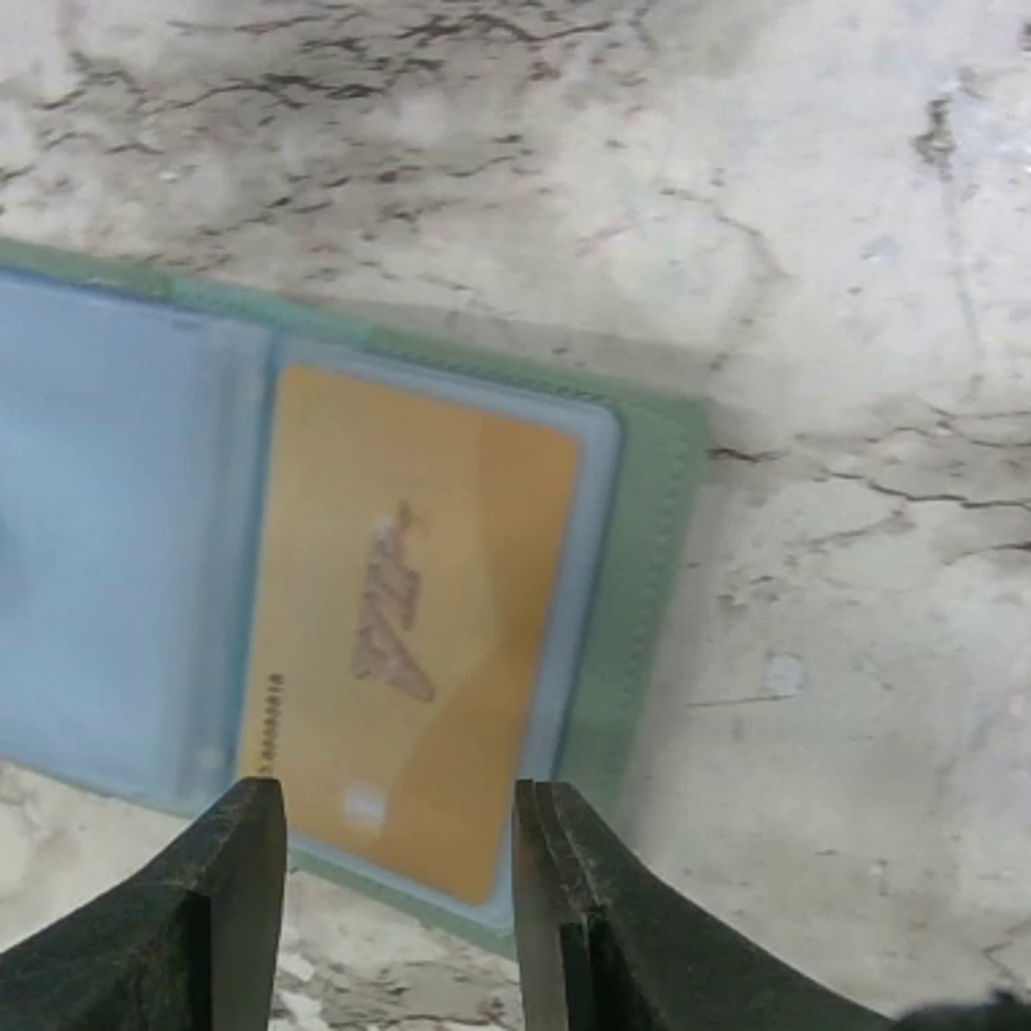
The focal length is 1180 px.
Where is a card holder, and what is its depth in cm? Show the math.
Position in the image: (242, 534)
Endpoints: (172, 806), (299, 303)
Size in the image = sqrt((299 - 172)**2 + (806 - 303)**2) = 519 px
True size ~ 9.9 cm
Distance from the camera = focal length * true size / size in the image = 1180 * 9.9 / 519 = 22.5 cm
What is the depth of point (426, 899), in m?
0.217
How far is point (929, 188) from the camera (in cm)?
17.0
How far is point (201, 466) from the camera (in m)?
0.207
